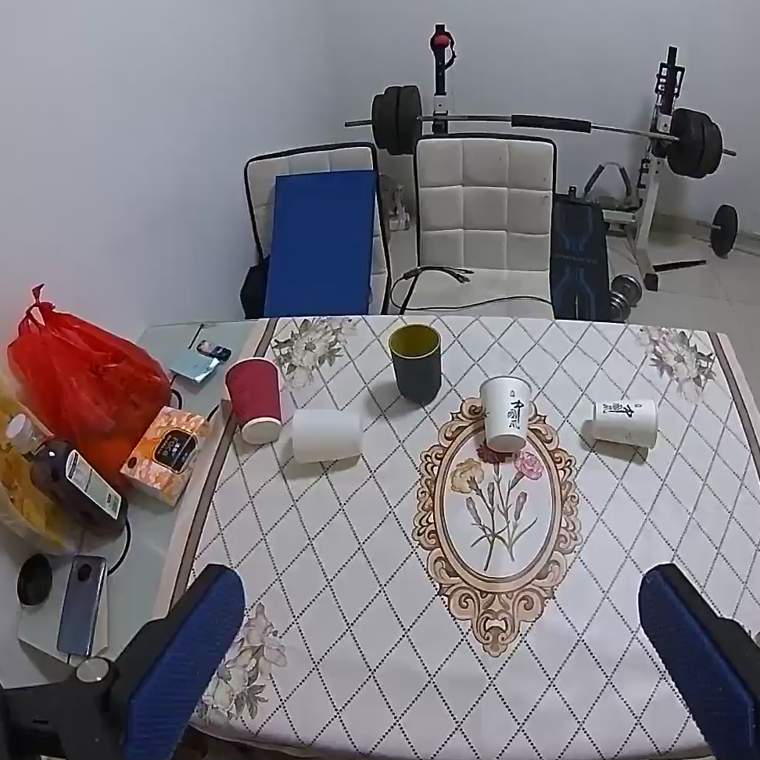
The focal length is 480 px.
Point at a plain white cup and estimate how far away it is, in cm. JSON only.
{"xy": [325, 433], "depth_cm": 61.4}
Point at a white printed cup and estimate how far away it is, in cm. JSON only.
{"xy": [505, 412], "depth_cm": 61.8}
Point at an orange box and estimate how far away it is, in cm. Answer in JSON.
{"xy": [166, 453], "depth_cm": 60.8}
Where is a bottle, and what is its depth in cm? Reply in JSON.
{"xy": [71, 479], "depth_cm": 48.2}
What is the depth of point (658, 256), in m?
2.134
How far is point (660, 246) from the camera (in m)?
2.189
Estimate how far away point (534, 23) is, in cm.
148.3
